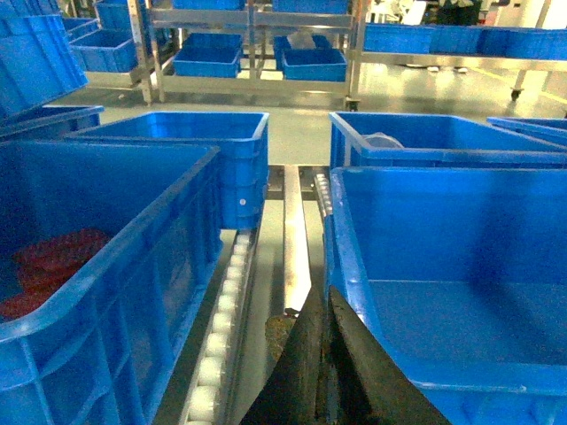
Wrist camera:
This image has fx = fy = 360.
1. distance camera the steel rail at (296, 247)
Use meters.
0.562 meters
2. depth of the roller conveyor at (226, 301)
Use meters.
0.457 meters
3. Need the farther of the surface at (95, 364) and the surface at (259, 147) from the camera.
the surface at (259, 147)
4. What's the depth to the surface at (293, 375), in meters?
0.069 meters
5. Where along the depth axis is the surface at (118, 366), counting from the camera, in meters?
0.225 meters
